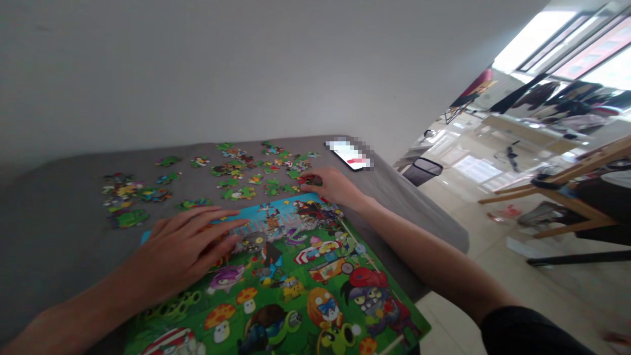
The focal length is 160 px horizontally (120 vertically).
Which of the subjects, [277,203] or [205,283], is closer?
[205,283]

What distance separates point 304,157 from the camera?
42.7 cm

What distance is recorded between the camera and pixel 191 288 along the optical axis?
0.638 feet

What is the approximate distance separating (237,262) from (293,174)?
9.12 inches

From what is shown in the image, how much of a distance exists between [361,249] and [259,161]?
31.6 cm

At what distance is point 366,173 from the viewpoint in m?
0.42

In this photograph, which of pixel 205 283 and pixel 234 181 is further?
pixel 234 181

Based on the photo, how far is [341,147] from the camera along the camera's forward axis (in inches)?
19.01

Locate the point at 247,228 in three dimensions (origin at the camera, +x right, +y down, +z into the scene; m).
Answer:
(-0.110, 0.109, 0.261)

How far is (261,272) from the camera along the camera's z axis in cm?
21.8

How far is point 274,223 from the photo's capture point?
27.6cm

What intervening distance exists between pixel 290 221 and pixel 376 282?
6.82 inches

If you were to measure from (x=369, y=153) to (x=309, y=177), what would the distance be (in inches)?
9.74

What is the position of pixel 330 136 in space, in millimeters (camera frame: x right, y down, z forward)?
(50, -181, 539)

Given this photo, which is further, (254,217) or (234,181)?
(234,181)

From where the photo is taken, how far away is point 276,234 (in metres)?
0.26

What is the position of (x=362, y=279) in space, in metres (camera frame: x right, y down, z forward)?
(0.067, 0.196, 0.228)

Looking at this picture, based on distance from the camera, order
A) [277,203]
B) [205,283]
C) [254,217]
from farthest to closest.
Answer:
[277,203]
[254,217]
[205,283]

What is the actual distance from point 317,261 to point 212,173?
11.45 inches

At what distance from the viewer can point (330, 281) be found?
22.1cm

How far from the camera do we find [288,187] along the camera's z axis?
344 mm

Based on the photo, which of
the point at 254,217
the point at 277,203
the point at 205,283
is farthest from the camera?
the point at 277,203

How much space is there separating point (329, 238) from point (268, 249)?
0.320ft
